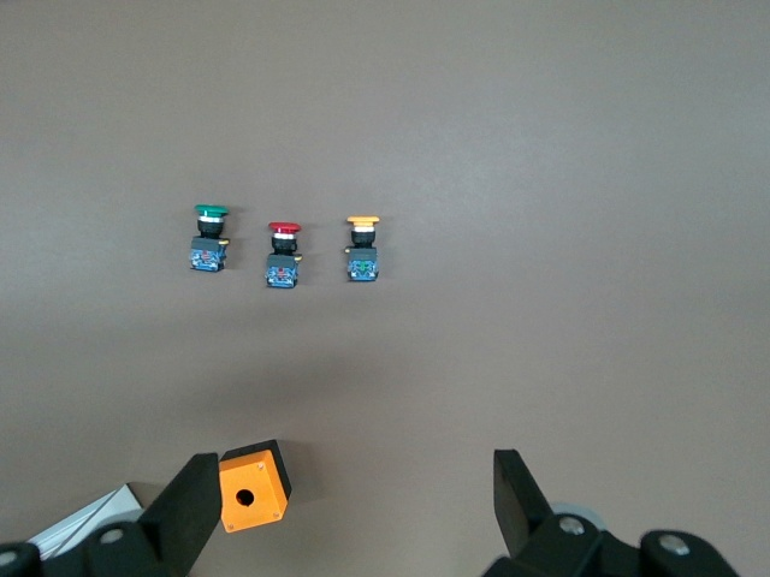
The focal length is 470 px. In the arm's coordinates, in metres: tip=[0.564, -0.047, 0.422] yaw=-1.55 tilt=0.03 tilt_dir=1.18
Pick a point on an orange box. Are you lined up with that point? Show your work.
Orange box: at (255, 486)
Going straight down, the gripper lands at: (384, 302)
Offset right in the picture ~ -0.154 m
Offset up in the picture ~ -0.211 m
Picture right, in the arm's axes = (cos(yaw), sin(yaw)) = (cos(-1.55), sin(-1.55)) = (0.021, -1.000)
Picture up, in the arm's axes = (-sin(yaw), cos(yaw)) = (1.000, 0.021)
Move = offset right * picture right + offset up * picture up = -0.154 * (0.021, -1.000) + (-0.211) * (1.000, 0.021) = (-0.214, 0.150) m
Goal = tip + move = (0.564, -0.047) + (-0.214, 0.150) = (0.350, 0.103) m
Length of the move = sqrt((-0.214)**2 + 0.150**2) = 0.261 m
Lined up (within 0.02 m)? 0.261 >= 0.02, so no
